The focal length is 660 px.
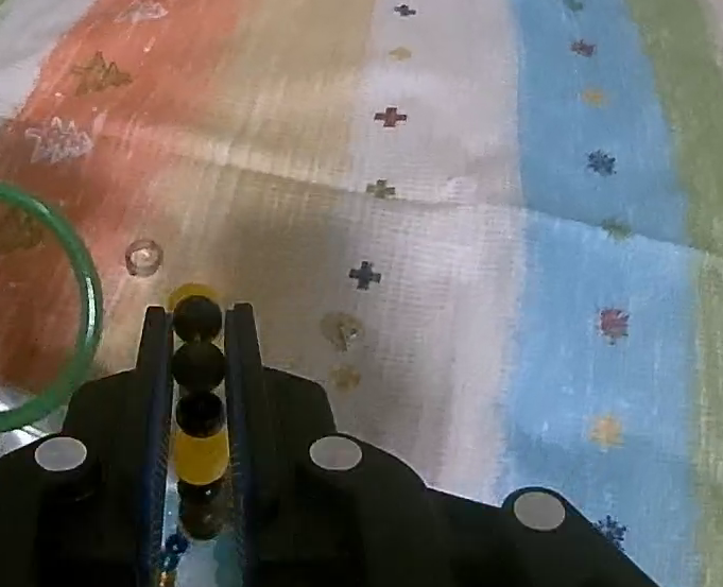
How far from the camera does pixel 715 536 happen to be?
289 mm

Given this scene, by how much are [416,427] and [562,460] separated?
0.075m

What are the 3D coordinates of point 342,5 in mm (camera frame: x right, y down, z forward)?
(-8, -209, 448)

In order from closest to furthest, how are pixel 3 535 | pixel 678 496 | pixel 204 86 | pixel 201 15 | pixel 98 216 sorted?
pixel 3 535 < pixel 678 496 < pixel 98 216 < pixel 204 86 < pixel 201 15

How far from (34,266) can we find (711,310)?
386 mm

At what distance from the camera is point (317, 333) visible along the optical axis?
0.322m

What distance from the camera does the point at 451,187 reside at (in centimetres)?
37.3

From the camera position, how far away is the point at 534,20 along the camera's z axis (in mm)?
469

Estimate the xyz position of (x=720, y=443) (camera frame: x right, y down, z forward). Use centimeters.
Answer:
(20.1, 8.9, 31.7)

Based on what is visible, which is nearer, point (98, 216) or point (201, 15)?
point (98, 216)

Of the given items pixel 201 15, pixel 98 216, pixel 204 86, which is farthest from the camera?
pixel 201 15

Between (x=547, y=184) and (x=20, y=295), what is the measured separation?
30.5 centimetres

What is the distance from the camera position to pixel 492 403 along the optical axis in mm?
313

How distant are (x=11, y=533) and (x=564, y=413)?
29.0cm

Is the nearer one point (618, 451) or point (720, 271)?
point (618, 451)

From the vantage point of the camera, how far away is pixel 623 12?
49.5cm

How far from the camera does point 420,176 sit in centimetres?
37.5

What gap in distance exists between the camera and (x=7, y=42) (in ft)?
1.271

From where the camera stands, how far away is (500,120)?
1.336 ft

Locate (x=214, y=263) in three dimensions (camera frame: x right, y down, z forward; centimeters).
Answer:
(-7.6, -1.5, 33.3)

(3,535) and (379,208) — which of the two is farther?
(379,208)

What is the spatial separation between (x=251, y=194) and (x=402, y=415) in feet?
0.482

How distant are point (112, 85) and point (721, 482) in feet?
1.425
